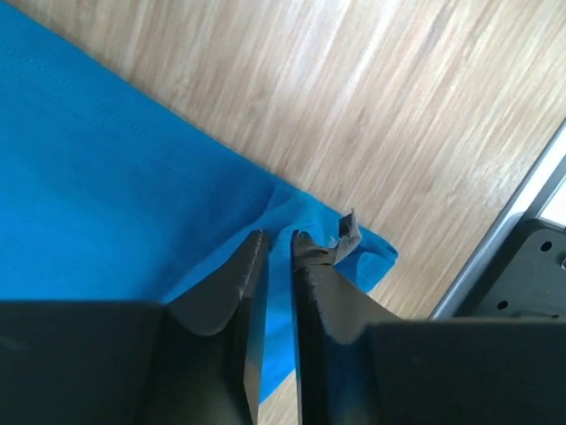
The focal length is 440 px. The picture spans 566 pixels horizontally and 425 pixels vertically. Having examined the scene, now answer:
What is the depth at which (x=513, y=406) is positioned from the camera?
1.20 inches

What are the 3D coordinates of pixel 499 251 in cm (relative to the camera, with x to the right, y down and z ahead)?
(11.6, 2.1, 23.2)

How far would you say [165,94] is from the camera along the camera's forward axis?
16.6 centimetres

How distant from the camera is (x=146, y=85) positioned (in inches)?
6.43

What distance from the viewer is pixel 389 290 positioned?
23.4cm

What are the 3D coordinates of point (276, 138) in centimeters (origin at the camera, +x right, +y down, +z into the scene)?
(-0.3, -3.1, 18.2)

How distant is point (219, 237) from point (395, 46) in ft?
0.362

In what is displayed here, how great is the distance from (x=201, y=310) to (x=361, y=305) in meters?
0.032

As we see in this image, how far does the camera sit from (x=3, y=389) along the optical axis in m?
0.031

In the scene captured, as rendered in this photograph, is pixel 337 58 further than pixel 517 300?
No

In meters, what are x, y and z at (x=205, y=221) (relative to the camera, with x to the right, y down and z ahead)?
(-0.034, 0.004, 0.194)

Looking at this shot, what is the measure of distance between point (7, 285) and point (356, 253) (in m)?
0.160

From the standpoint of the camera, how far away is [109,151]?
0.563 ft

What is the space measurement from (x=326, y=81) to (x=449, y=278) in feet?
0.430

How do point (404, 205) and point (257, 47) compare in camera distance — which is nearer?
point (257, 47)

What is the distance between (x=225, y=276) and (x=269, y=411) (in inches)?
7.59

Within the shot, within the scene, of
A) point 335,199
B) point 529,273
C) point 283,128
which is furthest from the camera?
point 529,273

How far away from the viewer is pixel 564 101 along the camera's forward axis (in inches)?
7.67

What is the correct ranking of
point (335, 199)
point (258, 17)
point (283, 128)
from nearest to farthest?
1. point (258, 17)
2. point (283, 128)
3. point (335, 199)

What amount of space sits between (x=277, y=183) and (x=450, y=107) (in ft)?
0.272

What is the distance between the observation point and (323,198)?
200 millimetres

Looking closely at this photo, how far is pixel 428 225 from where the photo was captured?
217mm
